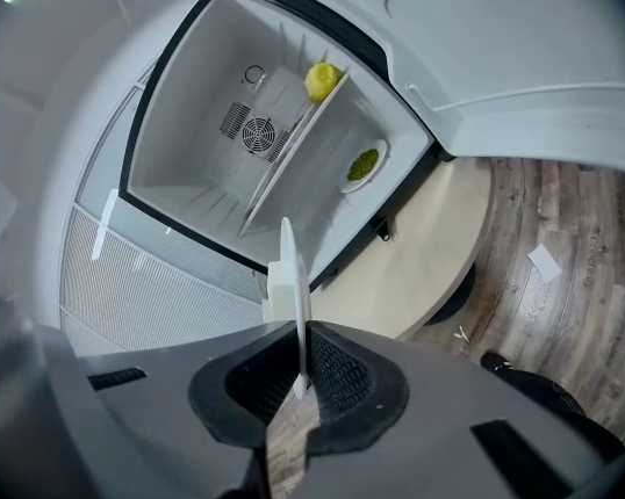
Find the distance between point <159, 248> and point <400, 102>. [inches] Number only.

62.1

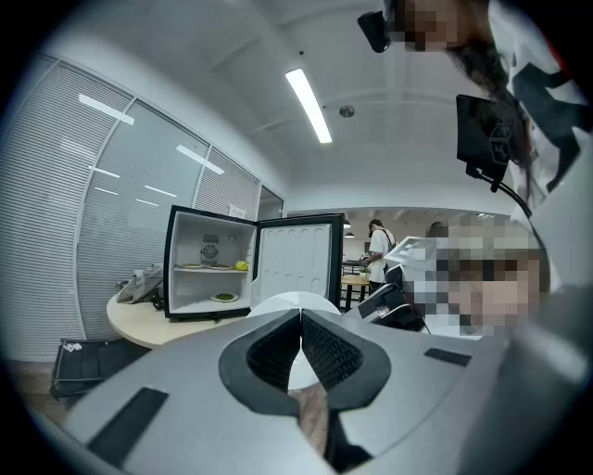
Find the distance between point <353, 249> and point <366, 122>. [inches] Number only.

121.5

